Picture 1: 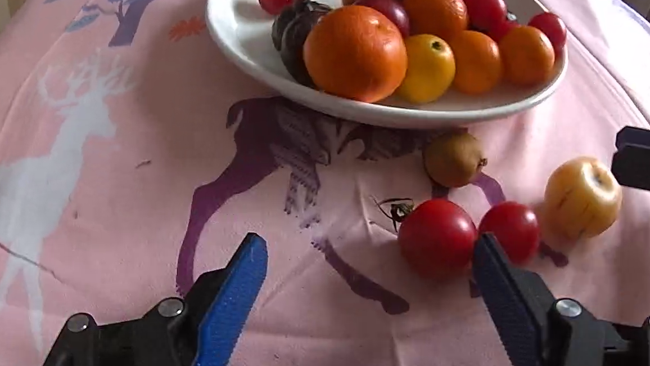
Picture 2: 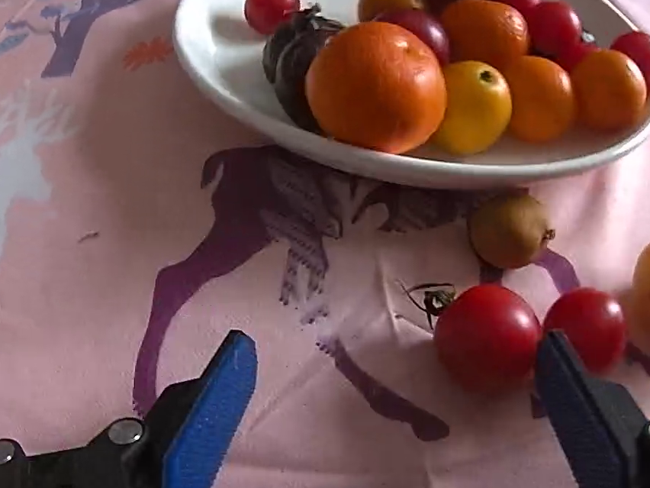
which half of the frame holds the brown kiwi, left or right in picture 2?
right

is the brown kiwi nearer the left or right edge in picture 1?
right

